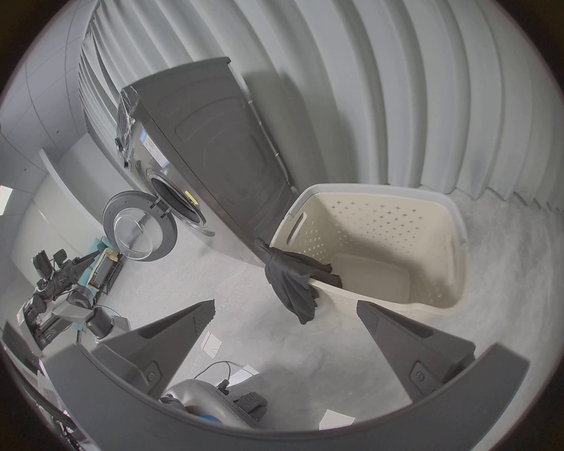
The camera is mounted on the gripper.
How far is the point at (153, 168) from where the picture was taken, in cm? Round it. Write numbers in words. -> forty-two centimetres
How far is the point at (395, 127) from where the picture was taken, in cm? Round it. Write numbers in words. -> forty-nine centimetres
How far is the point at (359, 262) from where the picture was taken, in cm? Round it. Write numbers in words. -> fifty-seven centimetres
